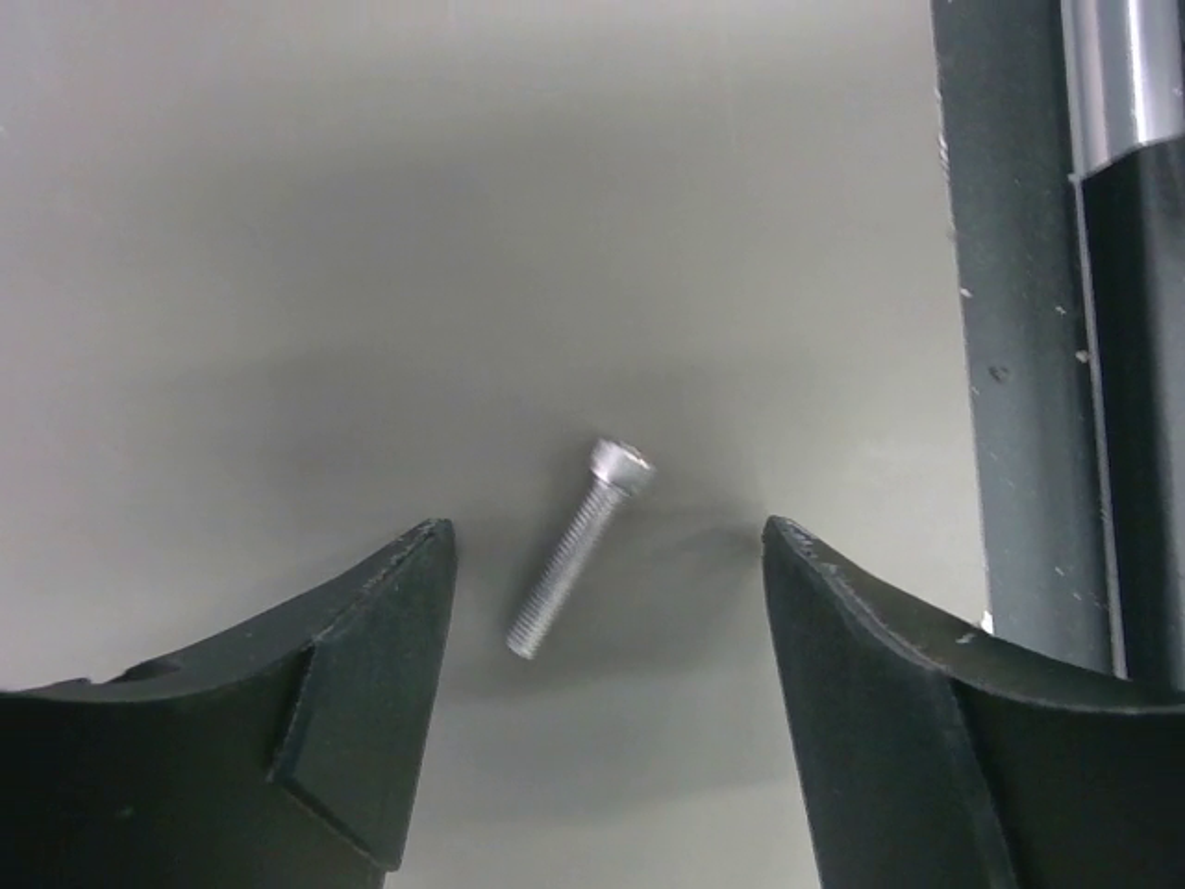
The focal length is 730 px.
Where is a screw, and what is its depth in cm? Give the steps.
Location: (623, 471)
Endpoints: (507, 638), (631, 449)
Span in the image = √((631 - 507)² + (638 - 449)²) = 226 px
Real span ≈ 4.8 cm
Depth = focal length · real span / span in the image = 730 · 4.8 / 226 = 15.5 cm
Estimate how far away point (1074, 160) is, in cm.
16.0
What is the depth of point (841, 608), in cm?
9.8
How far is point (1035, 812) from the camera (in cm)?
5.7
